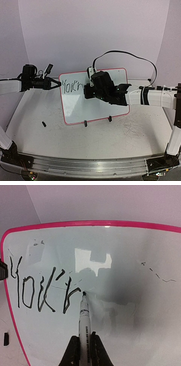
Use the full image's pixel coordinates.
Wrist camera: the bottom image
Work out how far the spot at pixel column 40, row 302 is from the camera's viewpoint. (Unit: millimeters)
161
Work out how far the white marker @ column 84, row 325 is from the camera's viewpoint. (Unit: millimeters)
96
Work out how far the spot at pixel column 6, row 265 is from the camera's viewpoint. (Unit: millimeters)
159
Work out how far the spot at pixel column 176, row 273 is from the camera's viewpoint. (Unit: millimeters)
115
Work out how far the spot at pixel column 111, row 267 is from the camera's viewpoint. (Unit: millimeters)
130
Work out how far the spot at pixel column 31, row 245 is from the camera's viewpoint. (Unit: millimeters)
144
